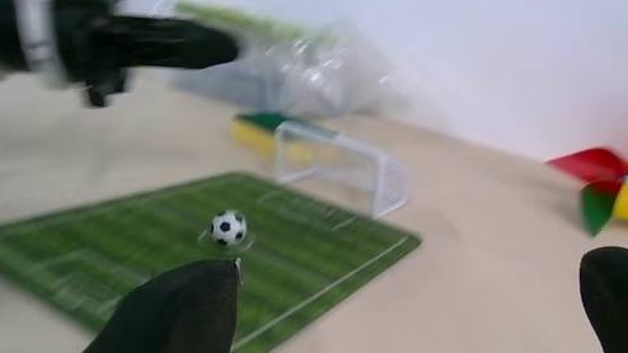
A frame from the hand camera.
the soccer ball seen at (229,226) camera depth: 33.6 cm
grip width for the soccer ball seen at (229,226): 2.4 cm
